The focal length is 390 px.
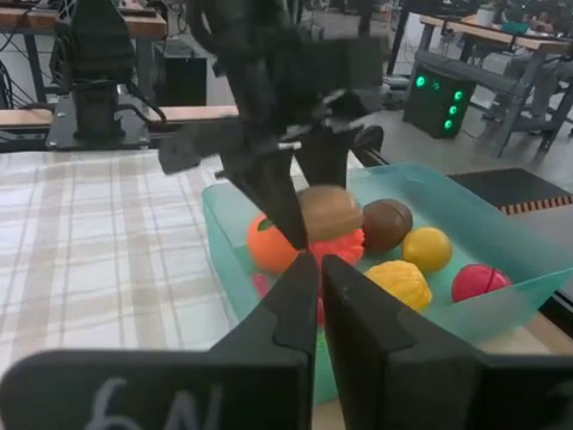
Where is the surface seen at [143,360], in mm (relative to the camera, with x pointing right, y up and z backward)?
(-13, -13, -34)

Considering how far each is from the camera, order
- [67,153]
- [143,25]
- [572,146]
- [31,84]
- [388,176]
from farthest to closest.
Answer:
[572,146] → [31,84] → [143,25] → [67,153] → [388,176]

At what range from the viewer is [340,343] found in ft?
0.263

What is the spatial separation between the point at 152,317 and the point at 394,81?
13.497 ft

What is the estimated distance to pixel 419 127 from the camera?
3.508 meters

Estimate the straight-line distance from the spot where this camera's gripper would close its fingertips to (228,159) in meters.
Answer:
0.148

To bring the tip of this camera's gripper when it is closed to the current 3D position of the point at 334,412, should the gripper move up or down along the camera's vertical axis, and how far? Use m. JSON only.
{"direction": "down", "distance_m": 0.111}

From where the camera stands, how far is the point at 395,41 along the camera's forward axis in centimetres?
422.3

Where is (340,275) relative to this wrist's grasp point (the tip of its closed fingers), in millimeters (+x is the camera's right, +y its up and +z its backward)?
(5, 4, 21)

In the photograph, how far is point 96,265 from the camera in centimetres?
33.3

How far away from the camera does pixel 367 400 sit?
65 millimetres

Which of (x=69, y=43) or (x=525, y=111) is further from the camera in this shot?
(x=525, y=111)

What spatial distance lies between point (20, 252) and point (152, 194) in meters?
0.145

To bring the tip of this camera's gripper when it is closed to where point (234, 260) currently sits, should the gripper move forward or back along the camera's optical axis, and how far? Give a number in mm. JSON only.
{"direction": "forward", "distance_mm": 156}

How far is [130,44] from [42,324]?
1.149 ft

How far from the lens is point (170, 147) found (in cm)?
24.1

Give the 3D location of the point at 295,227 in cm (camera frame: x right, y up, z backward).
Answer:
(0.6, -0.9, -27.4)

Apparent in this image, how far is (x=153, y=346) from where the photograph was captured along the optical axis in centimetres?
27.1

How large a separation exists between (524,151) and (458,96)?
2.424ft

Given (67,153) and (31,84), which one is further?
(31,84)

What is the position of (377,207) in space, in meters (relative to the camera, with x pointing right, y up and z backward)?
(0.090, 0.008, -0.383)

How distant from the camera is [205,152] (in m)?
0.226

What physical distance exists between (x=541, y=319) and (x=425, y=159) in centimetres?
274.6

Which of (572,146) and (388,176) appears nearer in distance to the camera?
(388,176)

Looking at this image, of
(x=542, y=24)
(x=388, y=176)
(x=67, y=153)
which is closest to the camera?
(x=388, y=176)

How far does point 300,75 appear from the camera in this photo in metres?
0.249

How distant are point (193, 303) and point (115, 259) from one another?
0.298ft
